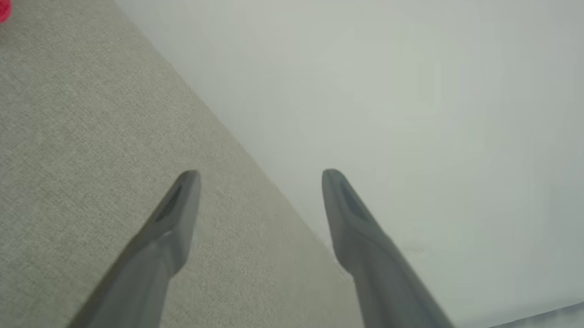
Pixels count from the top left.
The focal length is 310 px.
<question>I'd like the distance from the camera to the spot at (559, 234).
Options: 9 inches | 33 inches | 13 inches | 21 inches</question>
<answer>33 inches</answer>
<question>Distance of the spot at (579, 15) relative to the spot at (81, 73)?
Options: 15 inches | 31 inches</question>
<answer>31 inches</answer>
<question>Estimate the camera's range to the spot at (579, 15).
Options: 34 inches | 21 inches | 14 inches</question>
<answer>21 inches</answer>
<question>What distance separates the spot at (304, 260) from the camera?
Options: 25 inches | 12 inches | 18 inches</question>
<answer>18 inches</answer>
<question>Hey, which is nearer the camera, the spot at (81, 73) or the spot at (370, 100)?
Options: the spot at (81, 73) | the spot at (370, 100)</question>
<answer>the spot at (81, 73)</answer>
